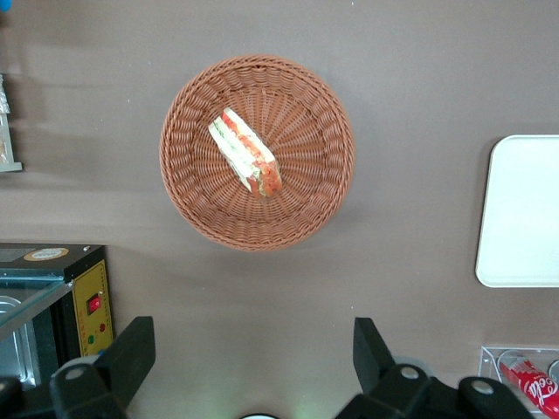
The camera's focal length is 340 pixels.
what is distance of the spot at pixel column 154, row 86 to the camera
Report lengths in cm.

54 cm

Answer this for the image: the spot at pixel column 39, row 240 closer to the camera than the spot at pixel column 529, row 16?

no

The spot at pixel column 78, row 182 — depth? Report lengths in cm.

58 cm

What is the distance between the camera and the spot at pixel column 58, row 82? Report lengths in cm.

54 cm

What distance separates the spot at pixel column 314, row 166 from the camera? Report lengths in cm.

55 cm

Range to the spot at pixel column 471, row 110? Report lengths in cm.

54 cm

